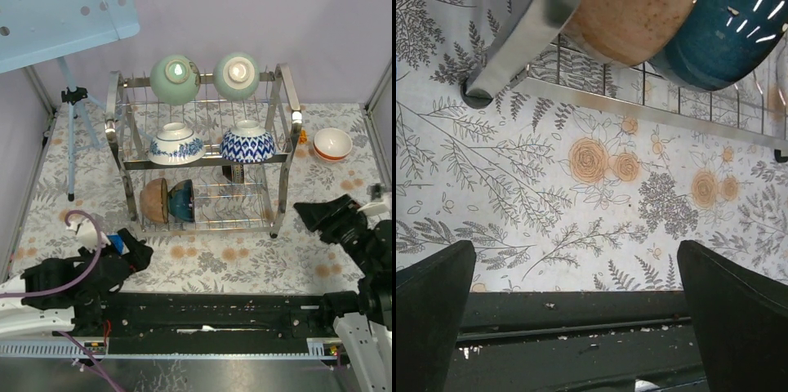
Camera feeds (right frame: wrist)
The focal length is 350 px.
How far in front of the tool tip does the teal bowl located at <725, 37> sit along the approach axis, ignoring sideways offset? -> 0.129 m
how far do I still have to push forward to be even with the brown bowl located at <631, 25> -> 0.103 m
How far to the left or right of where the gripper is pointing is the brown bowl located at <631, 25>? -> right 0.027 m
